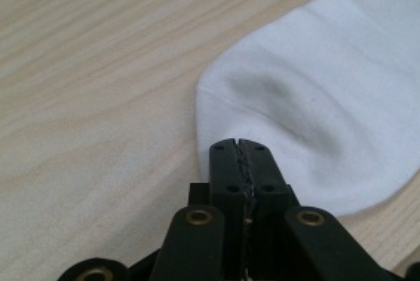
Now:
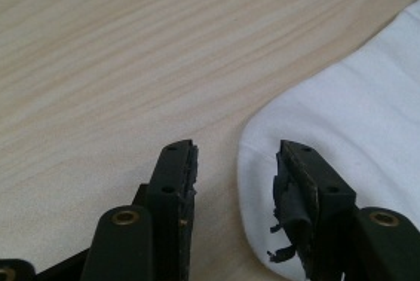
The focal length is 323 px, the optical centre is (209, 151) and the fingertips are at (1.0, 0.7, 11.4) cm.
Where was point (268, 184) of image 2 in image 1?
[226, 127]
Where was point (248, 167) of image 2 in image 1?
[206, 110]
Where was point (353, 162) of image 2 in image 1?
[310, 99]
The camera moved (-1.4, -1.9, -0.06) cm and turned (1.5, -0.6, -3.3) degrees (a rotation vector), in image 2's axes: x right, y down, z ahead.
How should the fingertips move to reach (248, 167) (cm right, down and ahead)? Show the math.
Same point in image 1: (206, 110)
Lens distortion: small
With the camera's turn undone = (206, 110) rotated by (-1.5, 0.6, 3.3) degrees = (211, 119)
Disparity in y = 119 − 167 = -48 px
Pixels from centre = 119 − 151 = -32 px
Depth = (focal length × move down − pixels from centre × move ahead) ÷ disparity = (323 × (-1.9) − (-32) × (-0.06)) ÷ (-48) = (-613.7 − 1.92) ÷ (-48) = -615.62 ÷ (-48) = 12.8 cm
Right of the camera = (x − centre x) × depth ÷ focal length = (248 − 209) × 12.8 ÷ 323 = 1.5 cm
Down from the camera = (y − centre y) × depth ÷ focal length = (167 − 151) × 12.8 ÷ 323 = 0.6 cm
From the fingertips = (right, down, depth) − fingertips = (1.5, 0.6, 12.8) − (1.0, 0.7, 11.4) = (0.5, -0.1, 1.4) cm
Between the fingers? maybe
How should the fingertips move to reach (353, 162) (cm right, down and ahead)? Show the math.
Same point in image 1: (310, 99)
Lens distortion: small
With the camera's turn undone = (310, 99) rotated by (-1.5, 0.6, 3.3) degrees = (316, 113)
Disparity in y = 113 − 162 = -49 px
Pixels from centre = 113 − 151 = -38 px
Depth = (focal length × move down − pixels from centre × move ahead) ÷ disparity = (323 × (-1.9) − (-38) × (-0.06)) ÷ (-49) = (-613.7 − 2.28) ÷ (-49) = -615.98 ÷ (-49) = 12.6 cm
Right of the camera = (x − centre x) × depth ÷ focal length = (353 − 209) × 12.6 ÷ 323 = 5.6 cm
Down from the camera = (y − centre y) × depth ÷ focal length = (162 − 151) × 12.6 ÷ 323 = 0.4 cm
From the fingertips = (right, down, depth) − fingertips = (5.6, 0.4, 12.6) − (1.0, 0.7, 11.4) = (4.6, -0.3, 1.2) cm
Between the fingers? maybe
